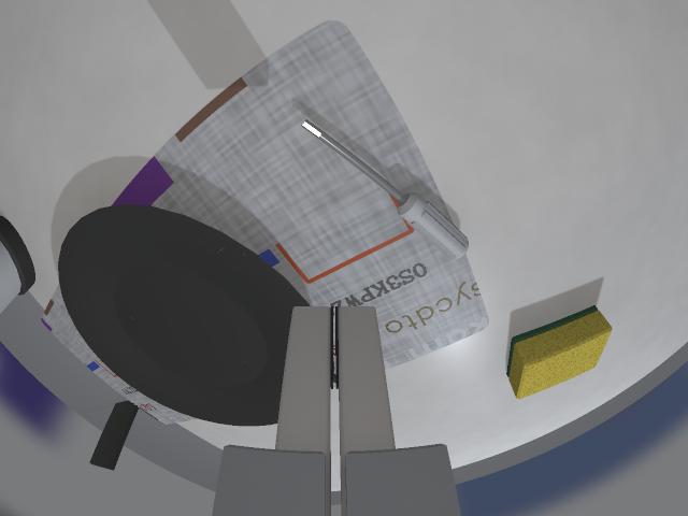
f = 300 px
straight-line distance the screwdriver seen at x=407, y=204 to the plate seen at x=180, y=312 = 18 cm.
the point at x=47, y=105 depth value = 11 cm.
depth reading for the sponge seen at x=557, y=352 = 19 cm.
the screwdriver seen at x=407, y=204 camera depth = 15 cm.
